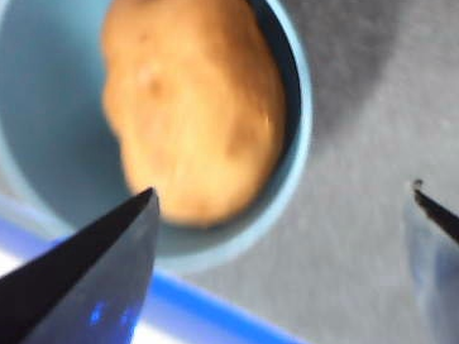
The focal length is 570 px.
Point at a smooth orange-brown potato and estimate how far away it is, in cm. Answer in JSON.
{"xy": [195, 87], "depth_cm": 19.0}
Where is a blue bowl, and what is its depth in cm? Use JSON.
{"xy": [55, 144], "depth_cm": 22.8}
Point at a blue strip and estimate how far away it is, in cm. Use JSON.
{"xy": [178, 309], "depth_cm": 28.0}
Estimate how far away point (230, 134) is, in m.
0.192
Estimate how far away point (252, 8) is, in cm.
21.3
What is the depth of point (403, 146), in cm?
23.4
